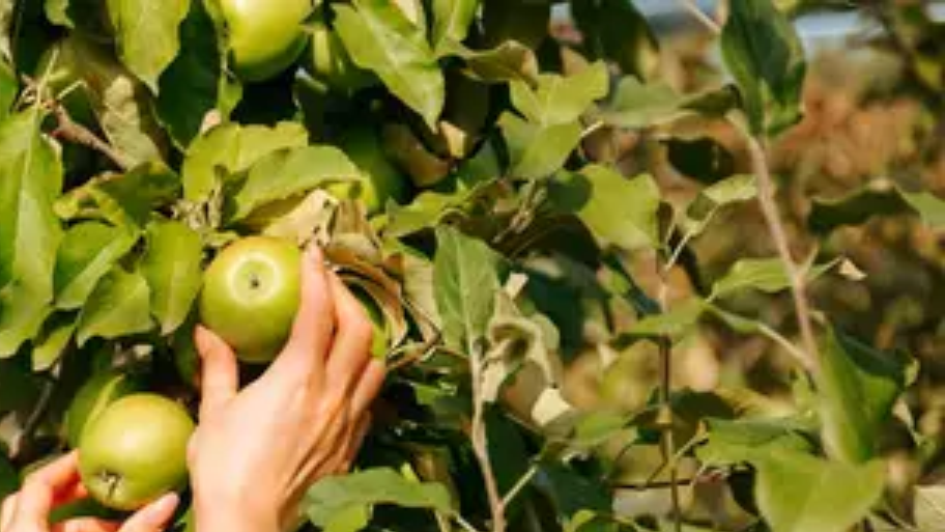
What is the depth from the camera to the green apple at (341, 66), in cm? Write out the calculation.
Edge pixels: (312, 30), (365, 89)
Real span across the view ≈ 4.5 cm
Span in the image = sqrt((365 - 312)^2 + (89 - 30)^2) = 79 px
Focal length ≈ 4510 px
Distance = focal length * real span / span in the image = 4510 * 4.5 / 79 = 256.9 cm
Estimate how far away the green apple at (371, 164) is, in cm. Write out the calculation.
Edge pixels: (352, 126), (391, 203)
Real span across the view ≈ 5.0 cm
Span in the image = sqrt((391 - 352)^2 + (203 - 126)^2) = 86 px
Distance = focal length * real span / span in the image = 4510 * 5.0 / 86 = 262.2 cm
